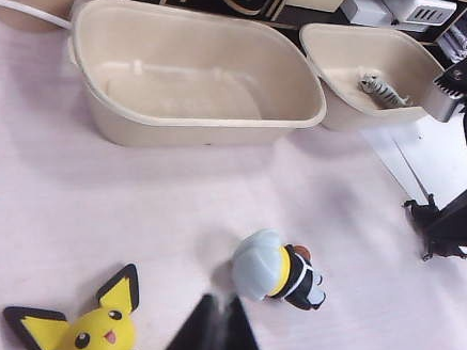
Q: If the picture were mirrored horizontally, on which side of the striped bee-like doll at (278, 267) would the tiny whitish-grey doll at (382, 88) show up, left or right?
A: left
Q: If you faced the camera, which of your ears, right or left, would be farther from the yellow-and-black doll at (96, 333)?
A: left
Q: If you traced a finger across the picture starting from its left side, would it hit the yellow-and-black doll at (96, 333) after the tiny whitish-grey doll at (382, 88)?
A: no
Q: Sorting objects by depth in ascending order, with depth measured from the camera, which comes last, the tiny whitish-grey doll at (382, 88) or the yellow-and-black doll at (96, 333)?
A: the tiny whitish-grey doll
Q: With pixel rows counted downward from the top edge, which has the smaller row number, the tiny whitish-grey doll at (382, 88) or the striped bee-like doll at (278, 267)?
A: the tiny whitish-grey doll
